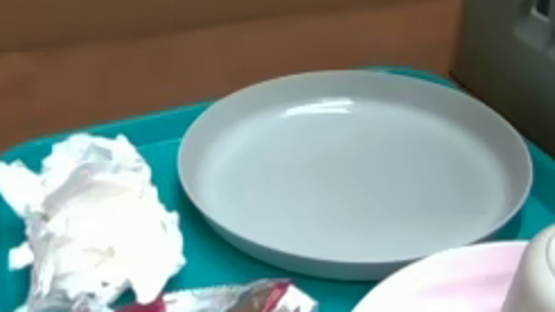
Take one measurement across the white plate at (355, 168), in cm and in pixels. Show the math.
True span: about 18.5 cm
Opposite edges: (181, 175), (531, 175)
Apparent span = 531 - 181 = 350 px
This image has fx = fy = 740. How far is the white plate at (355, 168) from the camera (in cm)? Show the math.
Distance from the camera = focal length * true span / apparent span = 740 * 18.5 / 350 = 39.1 cm
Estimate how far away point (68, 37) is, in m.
0.620
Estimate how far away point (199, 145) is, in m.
0.428
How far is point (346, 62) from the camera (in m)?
0.550
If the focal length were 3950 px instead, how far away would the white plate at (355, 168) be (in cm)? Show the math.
Distance from the camera = focal length * true span / apparent span = 3950 * 18.5 / 350 = 208.8 cm
